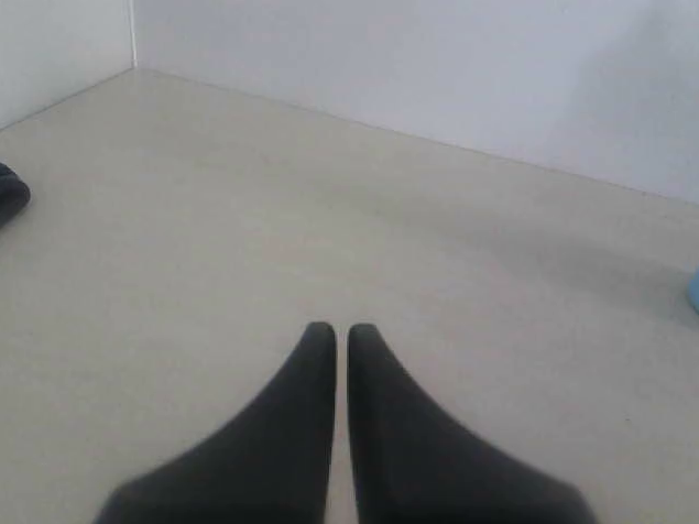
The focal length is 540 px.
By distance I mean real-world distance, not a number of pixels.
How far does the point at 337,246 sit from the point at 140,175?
0.662 ft

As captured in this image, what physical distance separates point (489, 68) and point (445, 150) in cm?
10.9

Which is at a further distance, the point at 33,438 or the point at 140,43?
the point at 140,43

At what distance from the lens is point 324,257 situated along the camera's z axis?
455 mm

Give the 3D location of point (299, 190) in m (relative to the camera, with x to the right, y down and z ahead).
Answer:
(-0.049, -0.071, 0.536)

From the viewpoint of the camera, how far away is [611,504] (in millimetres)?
314

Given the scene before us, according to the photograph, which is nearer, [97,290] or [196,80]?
[97,290]

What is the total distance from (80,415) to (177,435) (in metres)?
0.054

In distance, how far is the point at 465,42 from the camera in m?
0.610

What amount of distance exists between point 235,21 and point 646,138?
1.684 ft

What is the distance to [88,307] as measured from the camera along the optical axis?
36.5 cm

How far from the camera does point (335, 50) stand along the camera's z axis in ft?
2.173

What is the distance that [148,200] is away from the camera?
478 millimetres

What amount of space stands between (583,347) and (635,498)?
0.122 m

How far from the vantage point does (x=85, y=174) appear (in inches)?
19.50

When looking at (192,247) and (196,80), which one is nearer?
(192,247)

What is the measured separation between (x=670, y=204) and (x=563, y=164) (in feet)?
0.428

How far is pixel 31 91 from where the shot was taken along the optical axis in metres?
0.593

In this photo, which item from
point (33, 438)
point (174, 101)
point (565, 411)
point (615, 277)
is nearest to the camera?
point (33, 438)

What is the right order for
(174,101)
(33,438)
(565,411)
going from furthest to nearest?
(174,101) > (565,411) > (33,438)

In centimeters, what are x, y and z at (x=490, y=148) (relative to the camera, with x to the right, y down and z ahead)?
(17.5, -14.2, 67.0)

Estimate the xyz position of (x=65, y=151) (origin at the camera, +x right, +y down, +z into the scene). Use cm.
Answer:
(-27.4, -10.7, 52.2)

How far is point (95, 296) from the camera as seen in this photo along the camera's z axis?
14.75 inches
